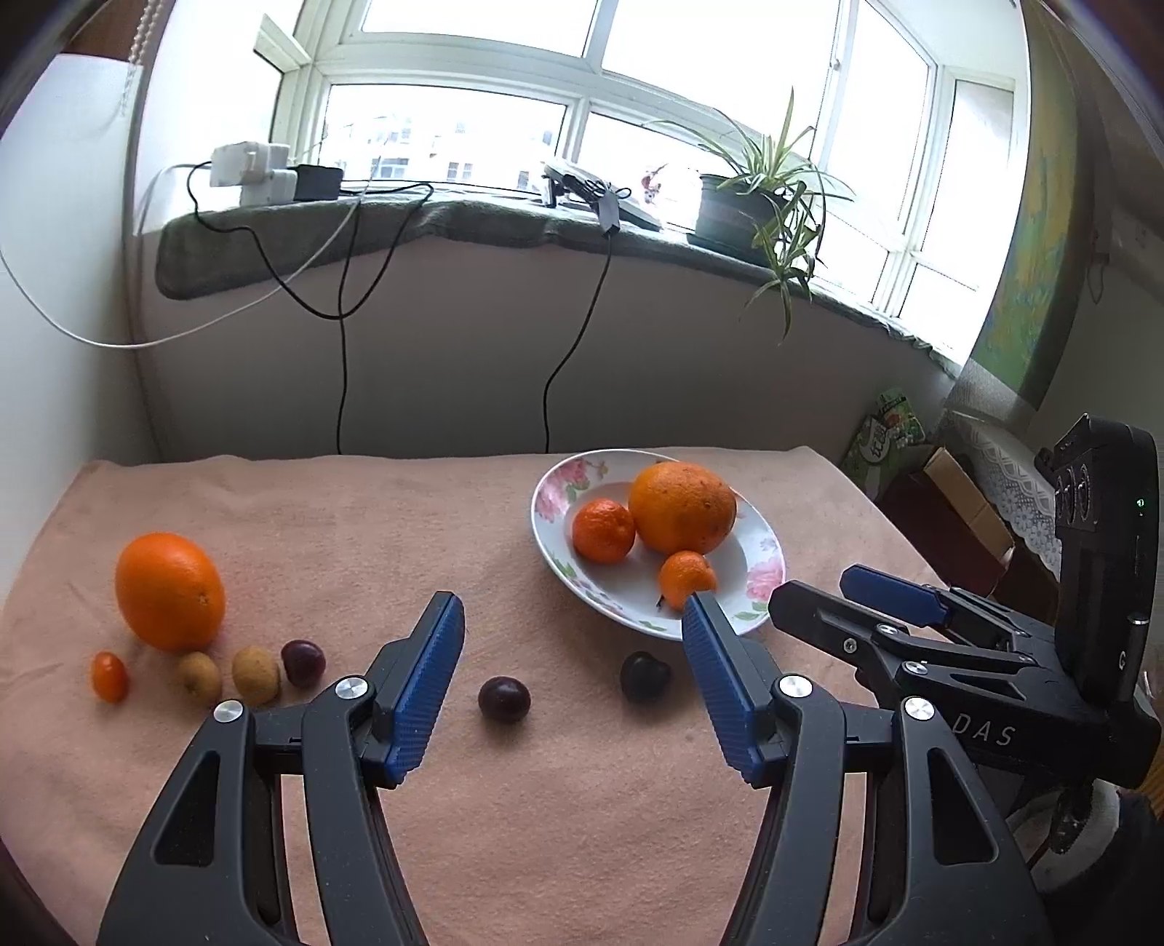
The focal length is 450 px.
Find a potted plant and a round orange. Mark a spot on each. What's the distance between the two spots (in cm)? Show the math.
Potted plant: pixel (762, 215), depth ≈ 47.1 cm
Round orange: pixel (681, 507), depth ≈ 27.4 cm
Difference across the image ≈ 40.9 cm
Depth difference = 47.1 − 27.4 = 19.7 cm
Distance = √(difference across the image² + depth difference²) = √(40.9² + 19.7²) = 45.4 cm
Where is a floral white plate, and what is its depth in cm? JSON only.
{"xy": [749, 559], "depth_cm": 29.8}
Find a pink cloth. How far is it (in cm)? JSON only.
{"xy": [600, 819], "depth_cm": 15.8}
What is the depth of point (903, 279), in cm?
149.7
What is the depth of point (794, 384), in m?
0.651
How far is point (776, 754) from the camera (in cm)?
6.0
